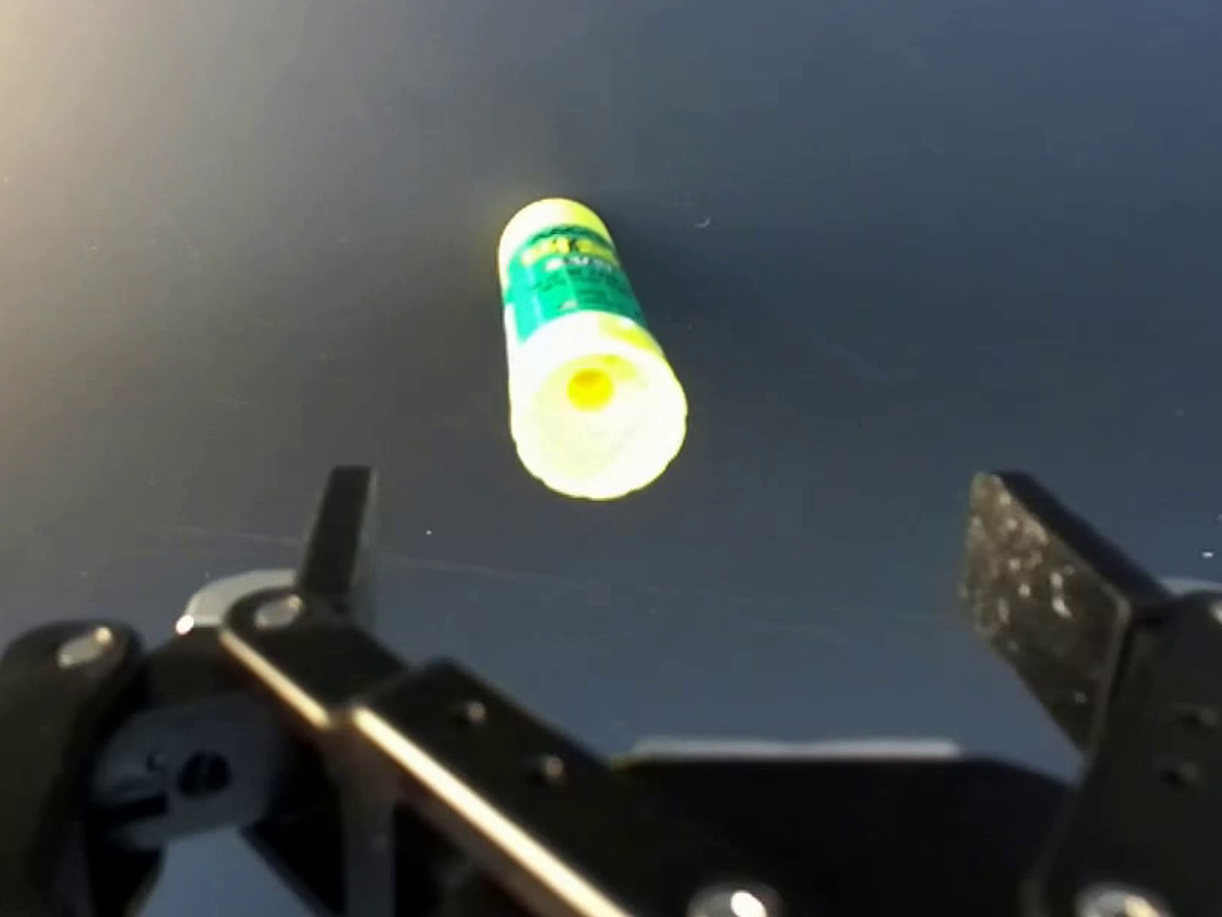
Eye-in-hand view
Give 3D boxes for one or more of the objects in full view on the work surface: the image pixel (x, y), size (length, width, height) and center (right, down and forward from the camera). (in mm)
- yellow green glue stick: [599, 409], [31, 30, 115], [-9, -33, 249] mm

